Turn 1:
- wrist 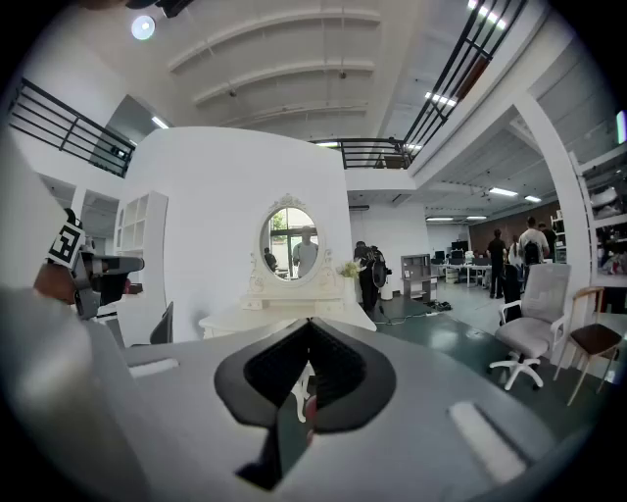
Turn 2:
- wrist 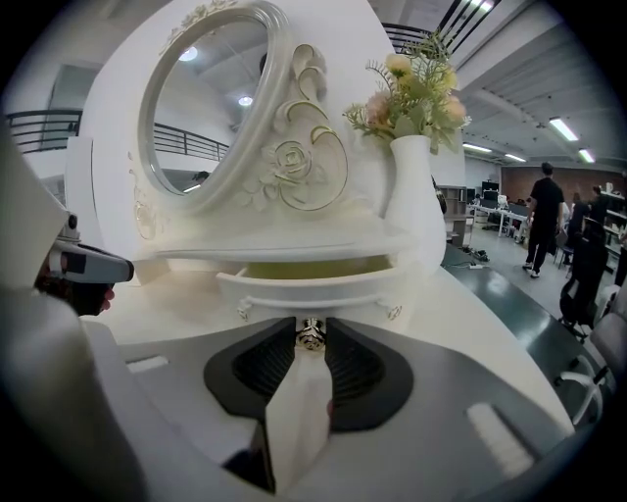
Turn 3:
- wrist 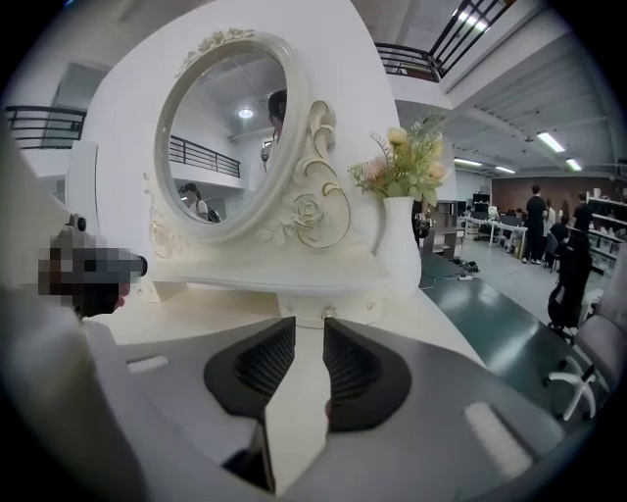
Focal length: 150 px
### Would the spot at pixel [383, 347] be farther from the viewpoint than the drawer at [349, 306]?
no

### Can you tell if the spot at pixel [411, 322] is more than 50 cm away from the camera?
no

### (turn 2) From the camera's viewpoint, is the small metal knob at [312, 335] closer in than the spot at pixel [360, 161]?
yes

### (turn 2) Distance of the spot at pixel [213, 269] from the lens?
about 30.5 cm

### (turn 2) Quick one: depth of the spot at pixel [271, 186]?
about 23.3 cm

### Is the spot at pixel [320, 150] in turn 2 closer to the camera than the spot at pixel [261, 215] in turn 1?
yes

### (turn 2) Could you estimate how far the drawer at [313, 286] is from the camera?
about 10.2 cm

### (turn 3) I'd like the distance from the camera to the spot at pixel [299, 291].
about 19.8 cm

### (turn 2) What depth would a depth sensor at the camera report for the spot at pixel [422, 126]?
about 12.9 cm

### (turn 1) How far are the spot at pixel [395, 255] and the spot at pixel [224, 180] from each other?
about 389.6 cm

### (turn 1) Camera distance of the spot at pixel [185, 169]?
about 113.5 cm

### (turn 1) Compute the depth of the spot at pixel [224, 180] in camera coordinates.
about 114.4 cm

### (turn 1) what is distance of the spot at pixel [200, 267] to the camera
about 109.2 cm

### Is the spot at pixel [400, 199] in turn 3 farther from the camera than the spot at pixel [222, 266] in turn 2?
no

